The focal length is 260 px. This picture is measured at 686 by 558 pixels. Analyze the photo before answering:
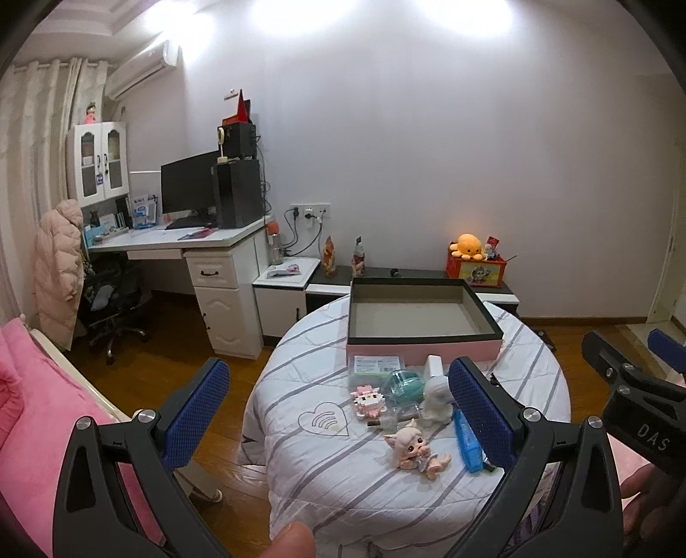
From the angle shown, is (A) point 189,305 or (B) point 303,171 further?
(A) point 189,305

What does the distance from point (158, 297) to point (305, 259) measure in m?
1.650

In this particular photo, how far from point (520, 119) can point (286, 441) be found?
1.877 meters

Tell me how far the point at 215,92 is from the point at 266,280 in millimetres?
1370

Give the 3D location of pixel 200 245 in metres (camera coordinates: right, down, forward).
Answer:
(-0.682, -0.184, 1.186)

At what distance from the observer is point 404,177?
1410 millimetres

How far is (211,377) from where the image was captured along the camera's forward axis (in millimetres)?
89

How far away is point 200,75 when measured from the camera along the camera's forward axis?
1.268 meters

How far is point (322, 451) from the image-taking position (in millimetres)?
285

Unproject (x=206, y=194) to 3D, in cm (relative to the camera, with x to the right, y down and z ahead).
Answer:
(-82.7, -55.9, 146.2)

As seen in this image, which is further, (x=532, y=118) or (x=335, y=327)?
(x=532, y=118)

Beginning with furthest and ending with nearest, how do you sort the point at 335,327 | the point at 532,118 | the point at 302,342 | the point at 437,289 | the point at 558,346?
the point at 558,346
the point at 532,118
the point at 437,289
the point at 335,327
the point at 302,342

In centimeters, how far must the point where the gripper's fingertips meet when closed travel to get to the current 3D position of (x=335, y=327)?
41.2

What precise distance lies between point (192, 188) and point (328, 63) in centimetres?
116.6

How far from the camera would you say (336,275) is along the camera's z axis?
154.4cm

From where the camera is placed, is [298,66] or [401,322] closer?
[401,322]

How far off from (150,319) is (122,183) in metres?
1.249

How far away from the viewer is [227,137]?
1182 mm

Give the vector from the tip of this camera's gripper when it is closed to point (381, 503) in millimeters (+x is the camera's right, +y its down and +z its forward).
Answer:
(50, 211, 84)

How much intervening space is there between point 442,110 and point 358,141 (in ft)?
1.776

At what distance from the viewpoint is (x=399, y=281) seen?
620 mm

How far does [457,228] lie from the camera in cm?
147.0

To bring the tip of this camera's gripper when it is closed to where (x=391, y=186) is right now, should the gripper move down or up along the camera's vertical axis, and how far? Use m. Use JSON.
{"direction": "up", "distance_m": 0.590}

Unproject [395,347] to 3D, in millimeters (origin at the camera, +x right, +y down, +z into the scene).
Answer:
(95, 105, 415)

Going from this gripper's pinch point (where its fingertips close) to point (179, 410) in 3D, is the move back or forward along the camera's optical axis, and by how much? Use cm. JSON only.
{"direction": "back", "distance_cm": 6.3}

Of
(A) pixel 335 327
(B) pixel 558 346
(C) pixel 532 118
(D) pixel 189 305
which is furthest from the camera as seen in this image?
(D) pixel 189 305

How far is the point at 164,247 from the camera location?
4.013 ft
